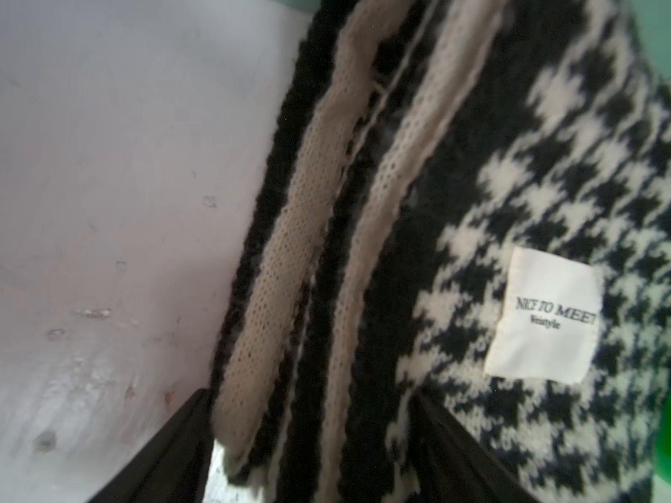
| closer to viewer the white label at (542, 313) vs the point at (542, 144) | The point at (542, 144). |
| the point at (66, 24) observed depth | 3.0 inches. |
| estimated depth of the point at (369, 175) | 2.6 inches. |
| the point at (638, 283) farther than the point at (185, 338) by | 1.4 inches. |
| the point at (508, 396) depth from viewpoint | 3.8 inches. |
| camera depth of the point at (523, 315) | 3.9 inches. |
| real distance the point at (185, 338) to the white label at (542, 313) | 4.8 inches. |
